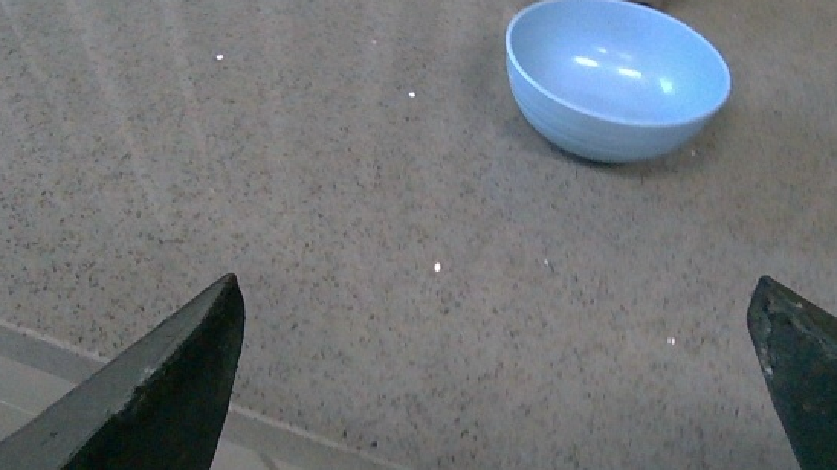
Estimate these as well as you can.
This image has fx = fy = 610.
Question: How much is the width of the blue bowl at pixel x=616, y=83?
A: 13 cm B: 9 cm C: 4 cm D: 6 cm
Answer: A

